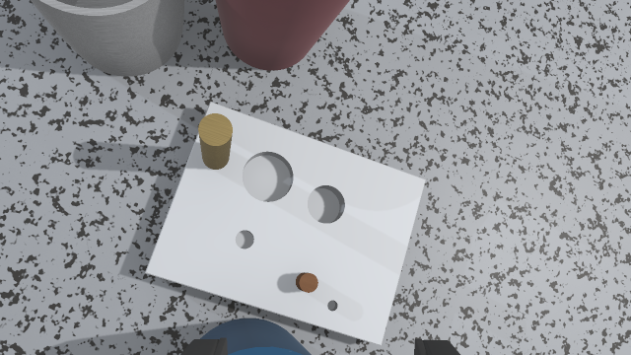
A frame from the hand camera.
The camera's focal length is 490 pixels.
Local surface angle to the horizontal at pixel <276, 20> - 84°
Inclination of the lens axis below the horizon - 76°
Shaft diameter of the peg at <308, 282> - 0.01 m
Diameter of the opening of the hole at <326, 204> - 0.02 m
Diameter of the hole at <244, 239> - 0.01 m
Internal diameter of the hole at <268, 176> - 0.03 m
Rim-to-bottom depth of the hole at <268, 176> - 0.01 m
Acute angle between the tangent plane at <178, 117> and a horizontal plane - 0°
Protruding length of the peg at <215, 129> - 0.06 m
